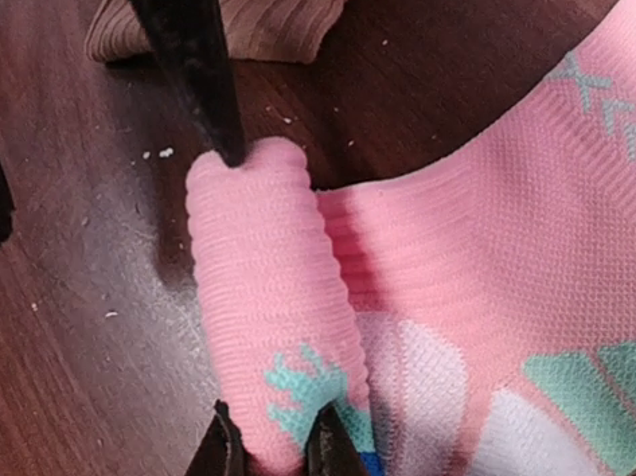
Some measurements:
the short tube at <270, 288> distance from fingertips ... 37 mm
